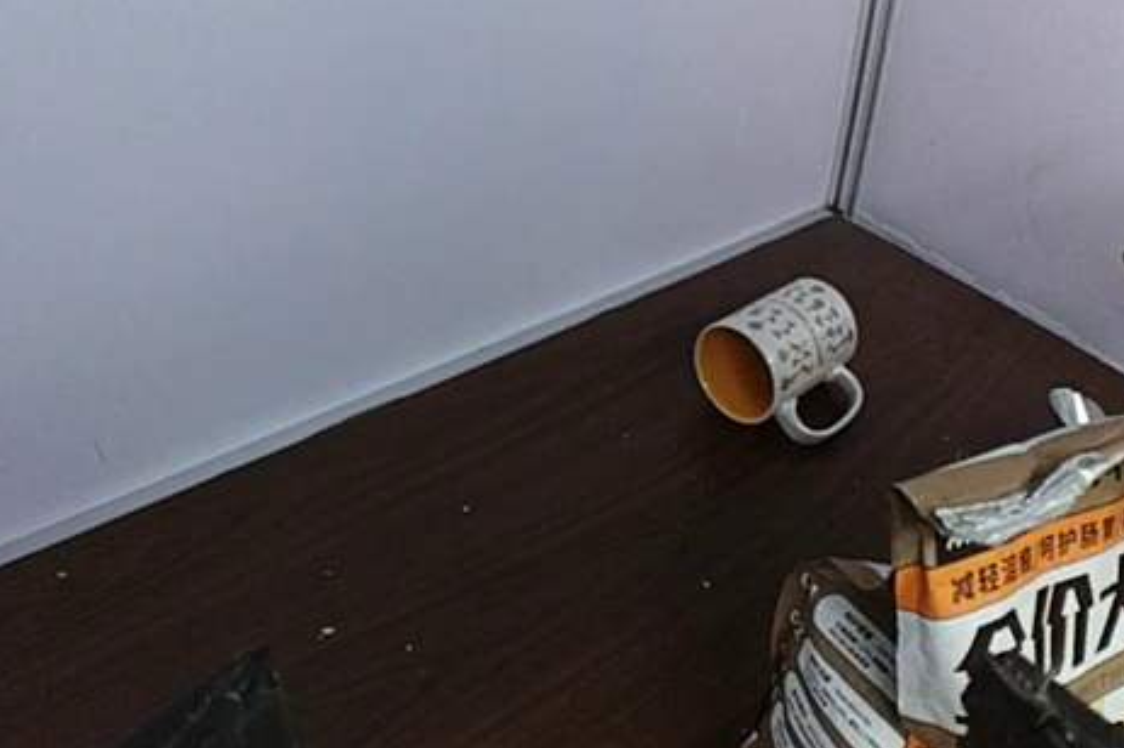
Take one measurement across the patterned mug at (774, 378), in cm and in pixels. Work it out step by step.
Actual span ≈ 13.4 cm
Edges: (718, 407), (859, 336)
Span in the image = √((859 − 718)² + (407 − 336)²) = 158 px
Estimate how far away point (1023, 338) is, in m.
0.79
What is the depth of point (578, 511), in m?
0.58
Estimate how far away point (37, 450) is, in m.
0.49
